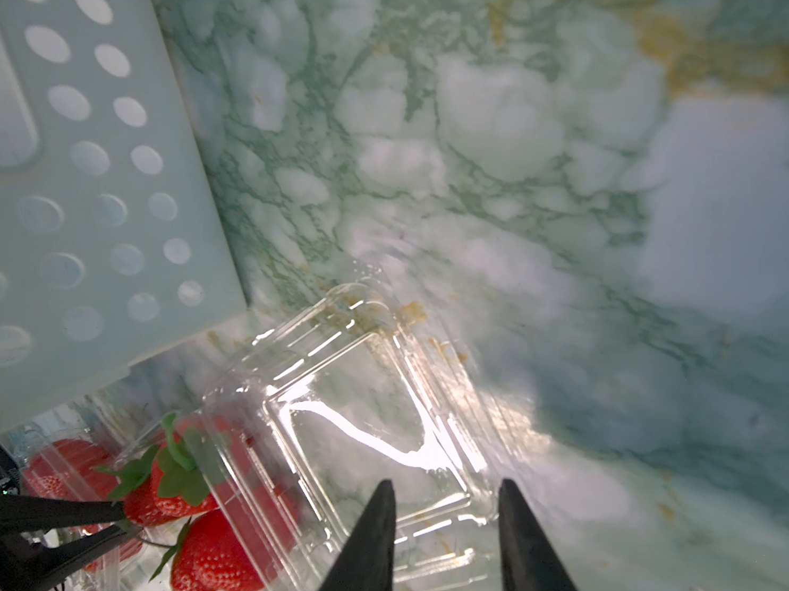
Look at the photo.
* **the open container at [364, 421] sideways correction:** left 26 millimetres
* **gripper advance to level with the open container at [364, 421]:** 39 millimetres
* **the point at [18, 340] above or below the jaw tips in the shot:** above
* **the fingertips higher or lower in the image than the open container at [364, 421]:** lower
